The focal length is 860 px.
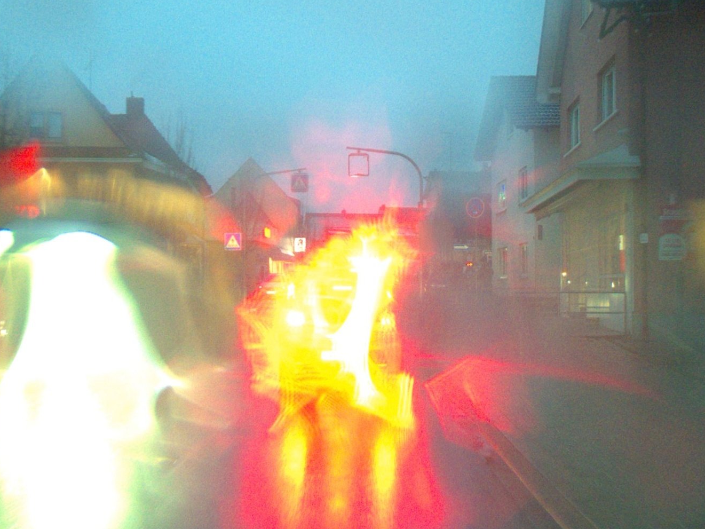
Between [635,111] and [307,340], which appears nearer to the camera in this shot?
[307,340]

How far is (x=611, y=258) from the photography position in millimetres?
21742

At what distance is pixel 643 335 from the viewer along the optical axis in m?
18.7

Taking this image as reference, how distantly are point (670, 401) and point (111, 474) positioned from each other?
6278 mm

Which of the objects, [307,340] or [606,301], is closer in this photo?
[307,340]

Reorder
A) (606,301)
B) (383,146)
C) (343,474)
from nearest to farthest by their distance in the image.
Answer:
(343,474)
(606,301)
(383,146)

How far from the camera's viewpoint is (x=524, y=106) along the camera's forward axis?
32.7 m

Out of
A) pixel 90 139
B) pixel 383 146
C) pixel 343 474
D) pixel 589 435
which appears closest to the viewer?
pixel 589 435

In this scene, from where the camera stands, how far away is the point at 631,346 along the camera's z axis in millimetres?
16750

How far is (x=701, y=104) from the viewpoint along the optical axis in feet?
61.8

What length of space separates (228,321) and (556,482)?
3376 cm

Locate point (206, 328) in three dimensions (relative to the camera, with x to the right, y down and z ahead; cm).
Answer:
(-667, 279, 3915)

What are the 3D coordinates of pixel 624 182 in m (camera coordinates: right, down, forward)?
(5.91, -1.69, 19.12)

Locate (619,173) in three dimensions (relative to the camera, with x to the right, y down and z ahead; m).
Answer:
(5.68, -1.84, 18.72)

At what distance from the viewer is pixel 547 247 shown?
3166 centimetres

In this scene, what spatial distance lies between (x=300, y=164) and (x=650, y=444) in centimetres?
3268

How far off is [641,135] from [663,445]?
12.2m

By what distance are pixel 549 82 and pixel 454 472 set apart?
12.1 metres

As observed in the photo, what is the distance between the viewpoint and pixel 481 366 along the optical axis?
13890mm

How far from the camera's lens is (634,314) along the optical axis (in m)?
18.5

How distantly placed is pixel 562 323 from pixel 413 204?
11405mm

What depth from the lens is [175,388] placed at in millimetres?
11019

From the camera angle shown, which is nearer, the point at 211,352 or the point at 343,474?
the point at 343,474
